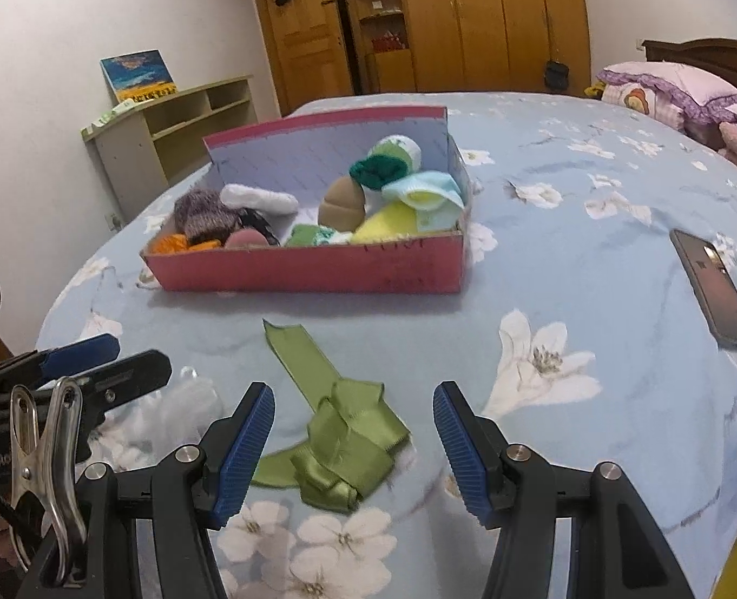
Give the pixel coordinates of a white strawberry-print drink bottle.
Not in the image.
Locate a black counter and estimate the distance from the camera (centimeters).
No black counter in this image.
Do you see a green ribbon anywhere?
Yes.
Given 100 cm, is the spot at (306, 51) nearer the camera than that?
No.
